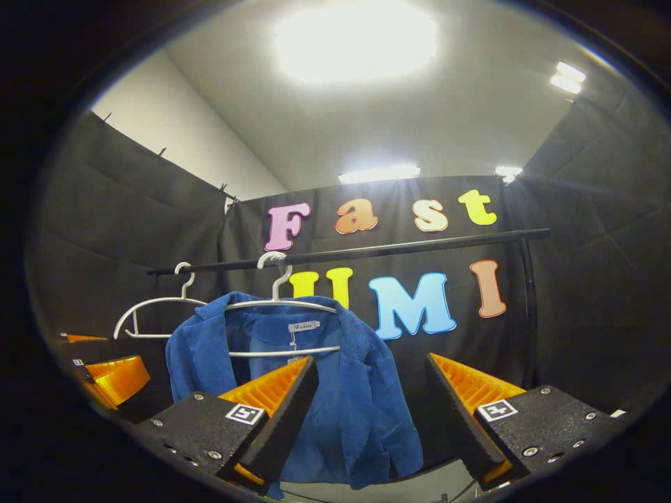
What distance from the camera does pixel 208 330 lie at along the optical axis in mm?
255

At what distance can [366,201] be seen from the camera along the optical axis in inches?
46.07

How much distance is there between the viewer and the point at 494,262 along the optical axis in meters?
0.829

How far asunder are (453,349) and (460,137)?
2654mm

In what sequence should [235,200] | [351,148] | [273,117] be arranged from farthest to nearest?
[351,148] → [273,117] → [235,200]

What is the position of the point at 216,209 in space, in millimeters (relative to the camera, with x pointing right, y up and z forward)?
(-796, 308, 1314)

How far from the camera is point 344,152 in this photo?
2.659 metres

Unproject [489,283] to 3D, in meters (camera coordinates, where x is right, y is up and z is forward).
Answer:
(0.660, -0.160, 0.795)

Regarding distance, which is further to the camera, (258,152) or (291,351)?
(258,152)

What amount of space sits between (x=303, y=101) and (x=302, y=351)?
243.4 cm

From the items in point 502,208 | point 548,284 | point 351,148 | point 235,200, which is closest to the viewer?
point 548,284

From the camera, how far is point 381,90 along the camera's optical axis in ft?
5.297

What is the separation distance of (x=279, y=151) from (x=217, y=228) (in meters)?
1.873

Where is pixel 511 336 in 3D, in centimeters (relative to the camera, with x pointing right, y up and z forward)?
(73.7, -41.9, 67.6)

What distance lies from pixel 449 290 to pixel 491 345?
341 millimetres

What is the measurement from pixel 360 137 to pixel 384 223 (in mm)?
1888

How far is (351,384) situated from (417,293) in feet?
2.103

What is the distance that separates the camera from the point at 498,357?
2.157 ft

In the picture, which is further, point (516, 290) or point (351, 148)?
point (351, 148)

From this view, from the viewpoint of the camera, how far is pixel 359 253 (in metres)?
0.326

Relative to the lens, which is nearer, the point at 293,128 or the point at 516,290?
the point at 516,290

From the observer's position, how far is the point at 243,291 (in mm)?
1125

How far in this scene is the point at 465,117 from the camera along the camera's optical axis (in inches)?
68.87
